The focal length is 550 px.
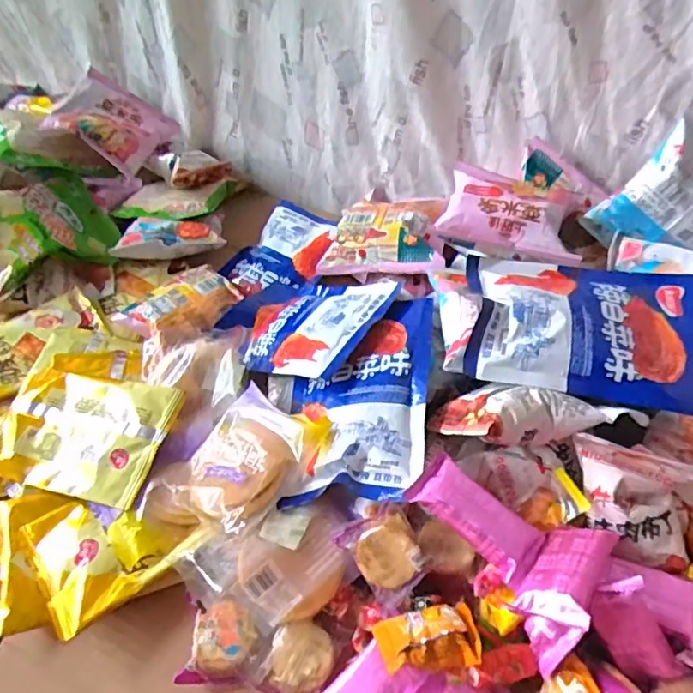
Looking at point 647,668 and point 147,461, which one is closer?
point 647,668

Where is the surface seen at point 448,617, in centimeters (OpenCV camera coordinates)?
(6.1, 16.2, 33.3)

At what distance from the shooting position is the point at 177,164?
0.641 metres

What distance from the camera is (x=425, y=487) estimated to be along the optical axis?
0.356 metres

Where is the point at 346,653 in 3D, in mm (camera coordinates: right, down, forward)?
(0, 198, 358)

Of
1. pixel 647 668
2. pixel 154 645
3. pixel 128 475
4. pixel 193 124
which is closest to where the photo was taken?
pixel 647 668

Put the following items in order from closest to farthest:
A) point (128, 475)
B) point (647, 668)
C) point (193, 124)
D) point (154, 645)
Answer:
point (647, 668) < point (154, 645) < point (128, 475) < point (193, 124)

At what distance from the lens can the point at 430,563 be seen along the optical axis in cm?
35.4

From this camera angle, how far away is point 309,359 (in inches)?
17.55

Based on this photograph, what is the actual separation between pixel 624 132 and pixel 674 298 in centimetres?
16.2

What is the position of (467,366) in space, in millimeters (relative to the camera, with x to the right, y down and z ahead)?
(84, 14, 387)

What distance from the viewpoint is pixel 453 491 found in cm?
35.0

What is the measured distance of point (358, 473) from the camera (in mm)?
390

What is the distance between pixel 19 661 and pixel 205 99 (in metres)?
0.578

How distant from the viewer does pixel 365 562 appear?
1.176ft

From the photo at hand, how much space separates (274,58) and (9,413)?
0.435 metres

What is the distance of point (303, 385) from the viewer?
0.455 meters

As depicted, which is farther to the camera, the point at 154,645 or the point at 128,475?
the point at 128,475

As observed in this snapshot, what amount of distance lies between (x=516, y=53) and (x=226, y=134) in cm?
35.8

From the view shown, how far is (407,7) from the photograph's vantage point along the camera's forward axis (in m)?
0.482

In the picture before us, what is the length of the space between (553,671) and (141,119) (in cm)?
68.4

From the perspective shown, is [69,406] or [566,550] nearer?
[566,550]

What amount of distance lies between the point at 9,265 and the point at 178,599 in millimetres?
387
